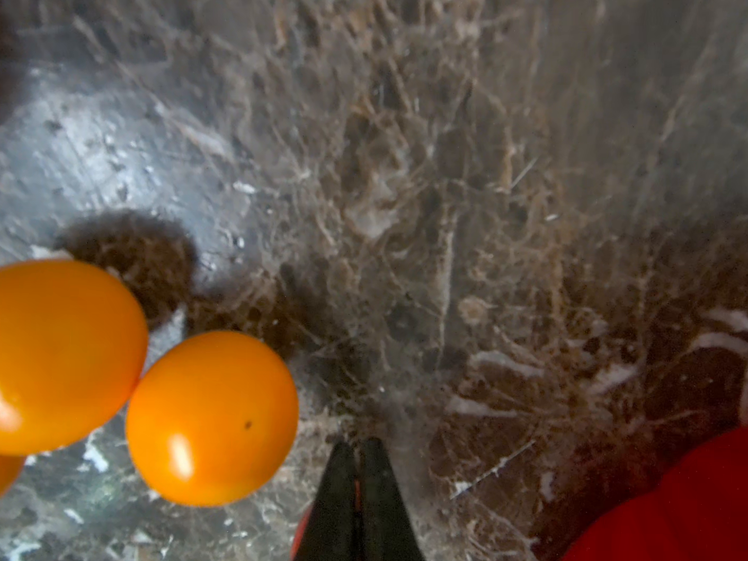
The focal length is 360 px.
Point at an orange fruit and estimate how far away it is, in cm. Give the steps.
Location: (211, 423)
Edge pixels: (170, 351), (256, 489)
Apparent size = sqrt((256 - 170)^2 + (489 - 351)^2) = 163 px
True size ≈ 3.1 cm
Depth = focal length * true size / apparent size = 360 * 3.1 / 163 = 6.8 cm
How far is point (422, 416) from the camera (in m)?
0.106
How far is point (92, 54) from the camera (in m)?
0.063
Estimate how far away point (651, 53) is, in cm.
7.2
